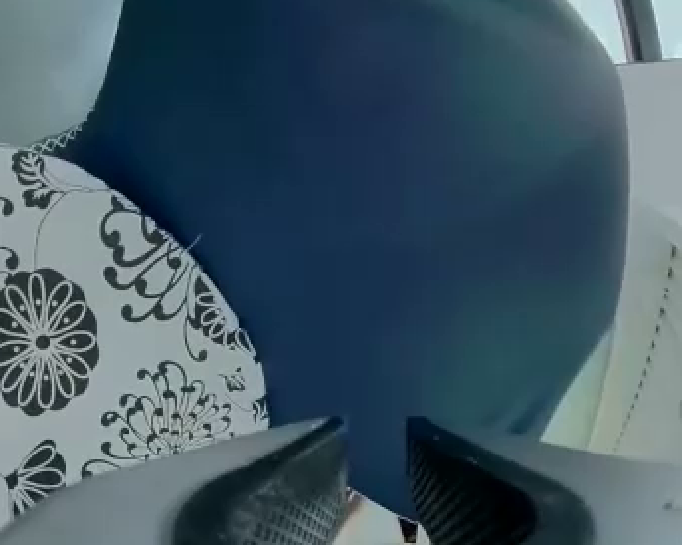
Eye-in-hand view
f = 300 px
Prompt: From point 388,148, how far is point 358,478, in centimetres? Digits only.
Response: 25.6

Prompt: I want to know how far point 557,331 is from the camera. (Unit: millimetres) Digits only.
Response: 183

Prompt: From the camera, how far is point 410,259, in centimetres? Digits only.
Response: 15.8

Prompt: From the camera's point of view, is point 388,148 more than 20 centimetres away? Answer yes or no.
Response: no

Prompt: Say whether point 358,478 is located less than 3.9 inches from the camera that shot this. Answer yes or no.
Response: no

